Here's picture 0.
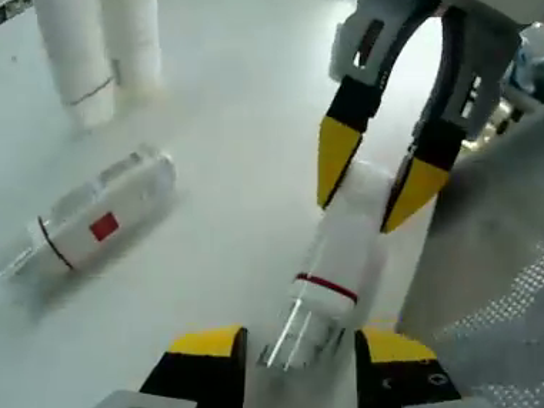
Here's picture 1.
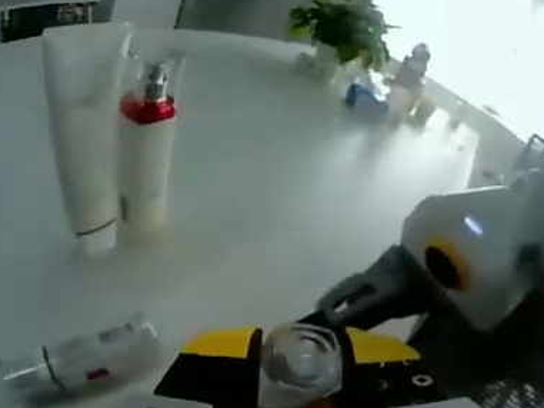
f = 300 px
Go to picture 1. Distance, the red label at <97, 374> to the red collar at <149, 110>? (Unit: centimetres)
18.3
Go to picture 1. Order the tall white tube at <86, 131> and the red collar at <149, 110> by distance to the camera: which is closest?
tall white tube
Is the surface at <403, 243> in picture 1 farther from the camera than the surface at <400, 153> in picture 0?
No
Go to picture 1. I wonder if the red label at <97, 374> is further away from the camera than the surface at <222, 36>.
No
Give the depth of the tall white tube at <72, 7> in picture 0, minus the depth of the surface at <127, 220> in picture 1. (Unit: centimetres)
-12.7
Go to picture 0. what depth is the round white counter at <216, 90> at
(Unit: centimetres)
24.8
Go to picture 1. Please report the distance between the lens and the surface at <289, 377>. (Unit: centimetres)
12.3
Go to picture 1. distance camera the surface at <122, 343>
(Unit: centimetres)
16.2
